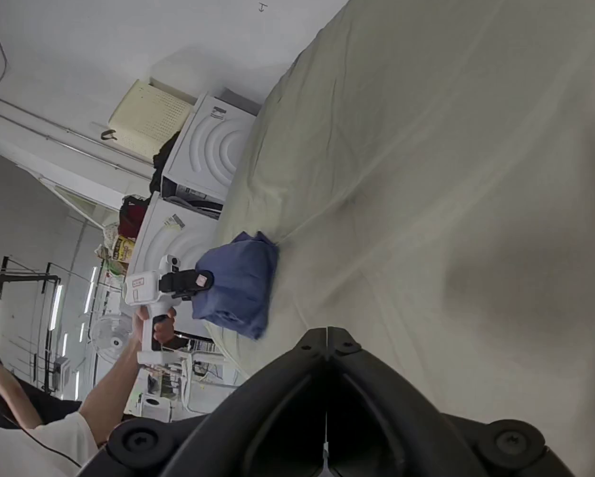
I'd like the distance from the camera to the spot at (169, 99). around 145.8 centimetres
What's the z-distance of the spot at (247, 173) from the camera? around 89.7 centimetres
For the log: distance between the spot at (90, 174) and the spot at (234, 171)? around 136.9 centimetres
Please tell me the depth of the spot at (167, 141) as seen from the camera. around 137.3 centimetres
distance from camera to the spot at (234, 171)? around 135.5 centimetres
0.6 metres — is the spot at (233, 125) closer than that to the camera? no
